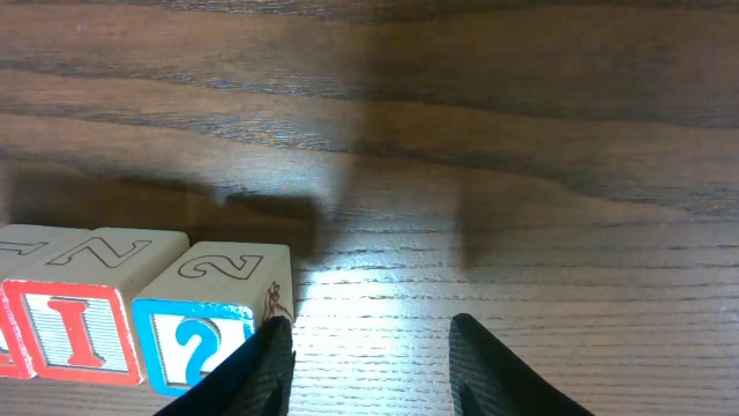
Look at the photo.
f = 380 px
Question: How far to the left or right of where the gripper is pointing is the cube at pixel 29,242?
Answer: Left: 3.8 inches

Question: how far do the fingers have to go forward to get to the cube at pixel 29,242
Answer: Approx. 0.7 inches

Question: Which way should I jog the tool to line it up with the block at pixel 222,289, left or right?
Answer: Left

